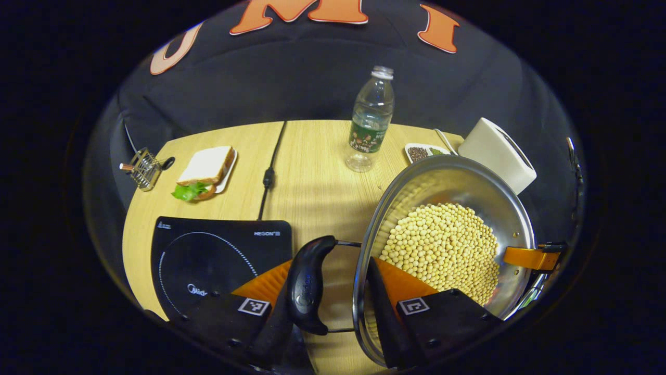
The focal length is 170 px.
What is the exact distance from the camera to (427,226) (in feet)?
0.605

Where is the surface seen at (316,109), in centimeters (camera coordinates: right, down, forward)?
(-4.8, -27.2, 44.2)

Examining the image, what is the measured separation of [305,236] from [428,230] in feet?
0.568

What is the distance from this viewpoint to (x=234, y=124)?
432mm

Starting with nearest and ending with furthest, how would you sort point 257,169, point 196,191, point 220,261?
point 220,261
point 196,191
point 257,169

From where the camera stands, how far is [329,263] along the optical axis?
213 mm

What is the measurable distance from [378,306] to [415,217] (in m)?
0.146

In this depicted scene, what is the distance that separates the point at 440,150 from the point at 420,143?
0.208 feet

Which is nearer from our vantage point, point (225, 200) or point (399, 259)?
point (399, 259)

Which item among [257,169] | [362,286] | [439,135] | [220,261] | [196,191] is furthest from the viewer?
[439,135]

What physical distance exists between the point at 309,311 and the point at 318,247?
0.058 m

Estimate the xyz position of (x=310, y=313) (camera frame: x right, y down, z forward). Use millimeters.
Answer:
(-13, 86, 75)

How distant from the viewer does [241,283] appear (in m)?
0.141

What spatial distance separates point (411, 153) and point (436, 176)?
19.2cm

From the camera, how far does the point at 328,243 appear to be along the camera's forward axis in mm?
129

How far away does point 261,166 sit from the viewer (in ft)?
1.039

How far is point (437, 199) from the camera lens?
0.200 meters

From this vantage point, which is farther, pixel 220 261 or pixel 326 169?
pixel 326 169

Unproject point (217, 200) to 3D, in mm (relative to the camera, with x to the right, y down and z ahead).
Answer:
(-218, 22, 261)

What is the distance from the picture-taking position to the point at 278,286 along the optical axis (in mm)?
92

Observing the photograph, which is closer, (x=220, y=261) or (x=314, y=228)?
(x=220, y=261)

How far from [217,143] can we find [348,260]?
1.494ft

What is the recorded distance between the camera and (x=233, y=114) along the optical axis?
404mm
